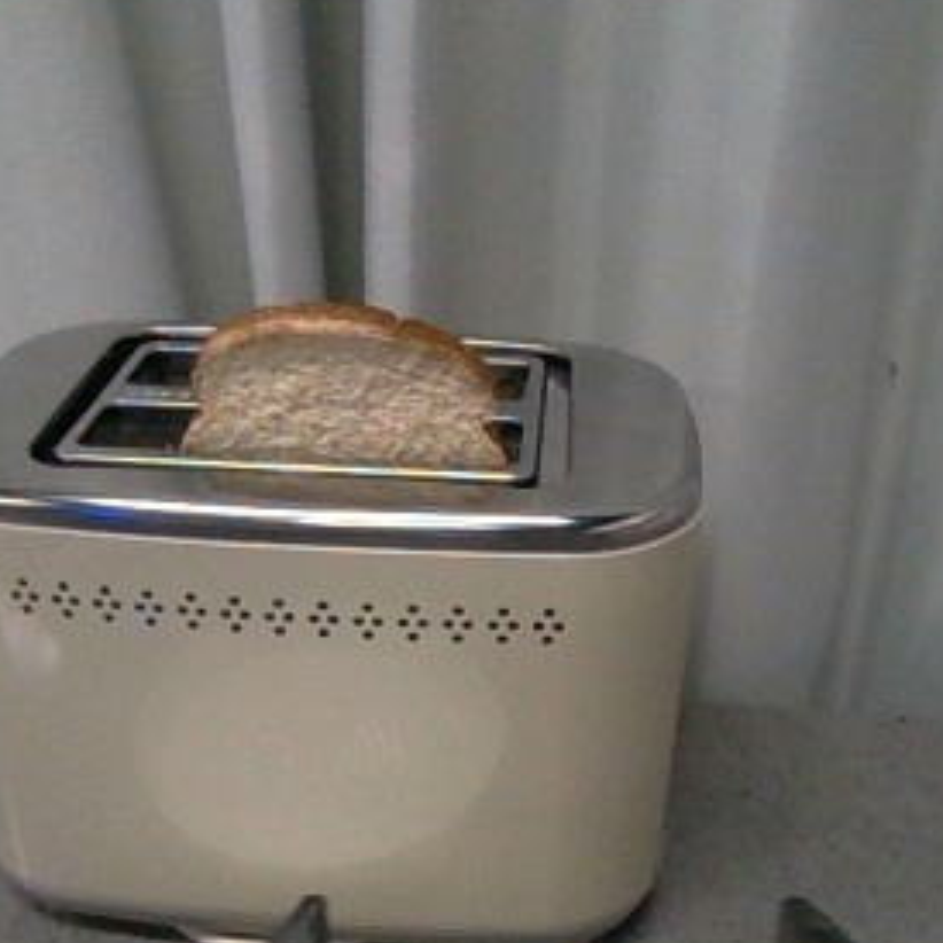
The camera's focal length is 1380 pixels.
Input: What is the true length of the bread at <297, 383>, not its size in pixels?
Output: Approx. 9.0 cm.
Input: Calculate the distance from the toaster at <383, 693> to the bread at <297, 383>.
Output: Approx. 9.8 cm.
